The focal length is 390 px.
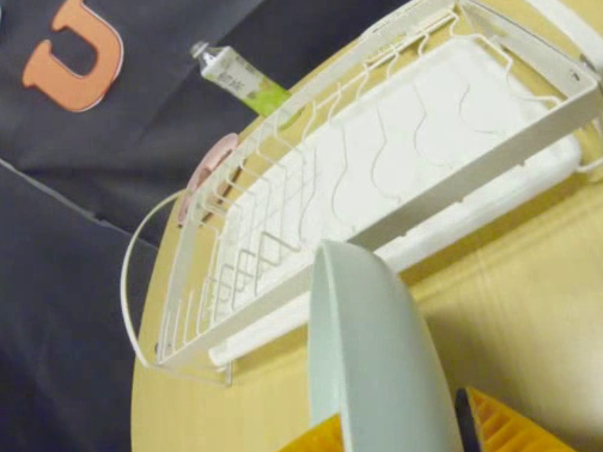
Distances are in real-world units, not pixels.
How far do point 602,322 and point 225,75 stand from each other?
0.554 meters

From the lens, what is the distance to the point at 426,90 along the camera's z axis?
0.332 meters

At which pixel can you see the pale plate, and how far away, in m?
(387, 427), 0.077 m

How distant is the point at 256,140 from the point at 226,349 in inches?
9.73

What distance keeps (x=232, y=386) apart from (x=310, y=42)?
27.50 inches

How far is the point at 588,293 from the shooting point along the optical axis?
13.2cm

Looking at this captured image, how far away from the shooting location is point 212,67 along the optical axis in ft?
1.662

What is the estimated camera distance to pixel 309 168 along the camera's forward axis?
0.419m

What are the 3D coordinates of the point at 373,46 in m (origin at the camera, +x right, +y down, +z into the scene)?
(0.054, -0.193, 0.319)

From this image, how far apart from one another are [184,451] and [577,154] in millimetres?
482

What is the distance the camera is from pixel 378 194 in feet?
0.950

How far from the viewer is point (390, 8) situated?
625 mm

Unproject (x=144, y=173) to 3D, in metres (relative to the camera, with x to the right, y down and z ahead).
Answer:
(-0.437, -0.159, 0.971)

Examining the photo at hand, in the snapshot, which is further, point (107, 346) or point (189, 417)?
point (107, 346)

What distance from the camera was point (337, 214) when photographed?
1.043ft

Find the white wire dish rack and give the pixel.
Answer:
[381, 164]

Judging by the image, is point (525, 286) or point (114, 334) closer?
point (525, 286)

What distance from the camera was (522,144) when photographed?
130 millimetres

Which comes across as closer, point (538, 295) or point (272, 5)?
point (538, 295)
